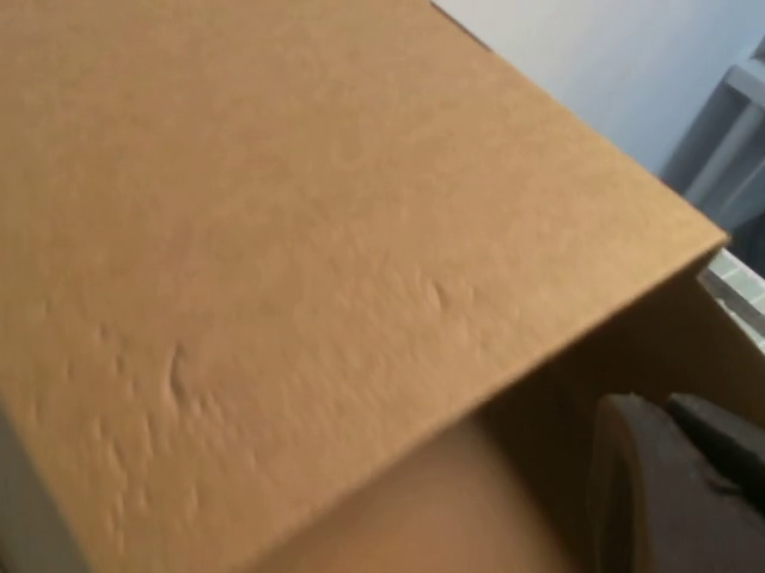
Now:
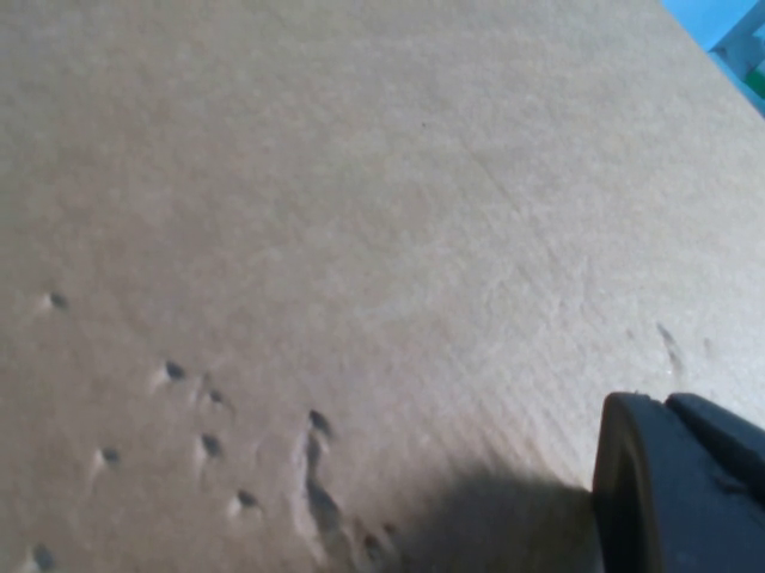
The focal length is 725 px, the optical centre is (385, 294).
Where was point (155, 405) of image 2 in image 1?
[114, 349]
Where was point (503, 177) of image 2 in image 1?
[342, 216]
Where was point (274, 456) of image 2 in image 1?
[173, 367]
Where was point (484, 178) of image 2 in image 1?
[328, 219]
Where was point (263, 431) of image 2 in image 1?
[168, 357]
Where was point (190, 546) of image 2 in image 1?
[128, 403]
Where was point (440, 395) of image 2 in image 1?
[276, 335]
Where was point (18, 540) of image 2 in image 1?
[51, 402]
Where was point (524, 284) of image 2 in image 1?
[345, 274]
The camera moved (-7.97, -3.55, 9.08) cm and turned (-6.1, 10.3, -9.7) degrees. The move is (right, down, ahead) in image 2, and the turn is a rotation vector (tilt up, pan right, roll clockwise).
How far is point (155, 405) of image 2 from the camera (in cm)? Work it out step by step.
Same point in image 1: (114, 349)
Lens distortion: small
Without the rotation = (114, 349) rotated by (6.1, -10.3, 9.7) degrees = (-46, 211)
Shift in x = -46 - 155 = -201 px
Pixels from centre = -46 - 385 = -431 px
Depth = (focal length * move right - pixels from centre * move ahead) / shift = (725 * (-7.97) - (-431) * 9.08) / (-201) = (-5778.25 - (-3913.48)) / (-201) = -1864.77 / (-201) = 9.3 cm
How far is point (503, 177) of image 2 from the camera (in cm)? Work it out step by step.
Same point in image 1: (342, 216)
Lens distortion: small
Without the rotation = (342, 216) rotated by (6.1, -10.3, 9.7) degrees = (228, 116)
Shift in x = 228 - 503 = -275 px
Pixels from centre = 228 - 385 = -157 px
Depth = (focal length * move right - pixels from centre * move ahead) / shift = (725 * (-7.97) - (-157) * 9.08) / (-275) = (-5778.25 - (-1425.56)) / (-275) = -4352.69 / (-275) = 15.8 cm
